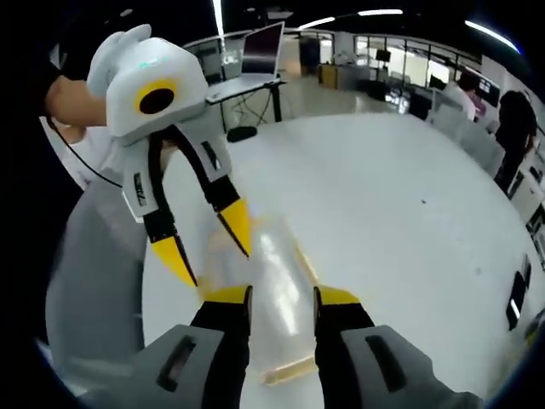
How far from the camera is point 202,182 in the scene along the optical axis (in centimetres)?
13.7

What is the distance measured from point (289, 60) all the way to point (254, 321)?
596.8cm

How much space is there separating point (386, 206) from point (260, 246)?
0.245 m

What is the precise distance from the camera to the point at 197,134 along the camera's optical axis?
0.125m

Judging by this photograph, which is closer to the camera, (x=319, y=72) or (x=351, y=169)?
(x=351, y=169)

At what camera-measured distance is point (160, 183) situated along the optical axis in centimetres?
12.6

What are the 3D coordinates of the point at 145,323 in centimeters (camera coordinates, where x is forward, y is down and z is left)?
(18.5, 19.0, 21.9)

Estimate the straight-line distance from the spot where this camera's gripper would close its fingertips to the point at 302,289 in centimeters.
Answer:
11.4

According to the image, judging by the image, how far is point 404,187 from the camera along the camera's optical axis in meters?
0.336

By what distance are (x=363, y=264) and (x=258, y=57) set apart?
78.9 centimetres

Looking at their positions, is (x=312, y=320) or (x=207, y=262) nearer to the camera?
(x=312, y=320)

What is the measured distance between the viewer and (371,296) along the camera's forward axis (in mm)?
203

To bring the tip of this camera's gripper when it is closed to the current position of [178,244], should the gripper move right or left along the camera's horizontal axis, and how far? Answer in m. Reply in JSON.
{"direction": "left", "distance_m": 0.090}

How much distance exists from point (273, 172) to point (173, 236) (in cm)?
30.4

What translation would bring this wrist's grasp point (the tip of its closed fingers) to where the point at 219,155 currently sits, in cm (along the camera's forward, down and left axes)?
(0.7, -9.7, 5.9)

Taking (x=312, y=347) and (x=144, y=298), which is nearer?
(x=312, y=347)

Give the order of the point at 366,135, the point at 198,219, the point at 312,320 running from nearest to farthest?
the point at 312,320 → the point at 198,219 → the point at 366,135

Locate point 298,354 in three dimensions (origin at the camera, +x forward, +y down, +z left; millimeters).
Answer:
(165, 179, -23)

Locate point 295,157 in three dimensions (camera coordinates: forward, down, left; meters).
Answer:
(0.432, -0.123, -0.038)

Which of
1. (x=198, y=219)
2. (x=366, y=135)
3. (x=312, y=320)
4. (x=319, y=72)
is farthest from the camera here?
(x=319, y=72)

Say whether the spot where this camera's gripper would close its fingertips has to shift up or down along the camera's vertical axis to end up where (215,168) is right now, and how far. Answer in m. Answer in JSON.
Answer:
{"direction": "up", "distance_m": 0.086}

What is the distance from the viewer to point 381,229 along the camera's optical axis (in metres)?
0.274

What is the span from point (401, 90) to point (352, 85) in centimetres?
137.9

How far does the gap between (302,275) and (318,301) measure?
0.494 feet

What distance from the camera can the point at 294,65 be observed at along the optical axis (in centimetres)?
418.4

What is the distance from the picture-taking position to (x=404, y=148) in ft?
1.470

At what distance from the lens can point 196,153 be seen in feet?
0.413
